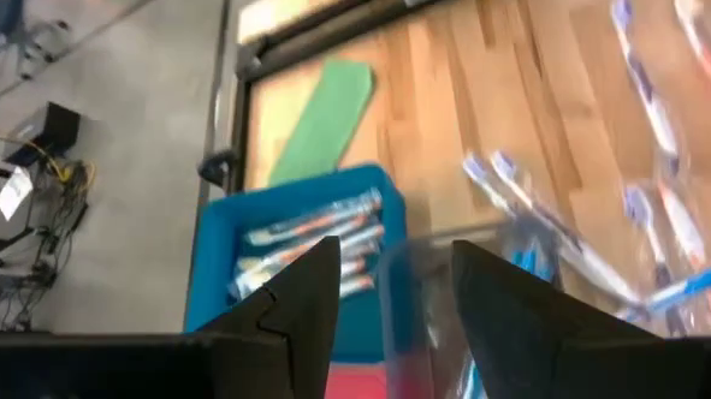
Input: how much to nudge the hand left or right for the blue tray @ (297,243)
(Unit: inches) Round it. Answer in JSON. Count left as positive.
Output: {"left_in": 3}
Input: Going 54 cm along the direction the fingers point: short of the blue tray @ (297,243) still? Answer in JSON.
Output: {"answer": false}
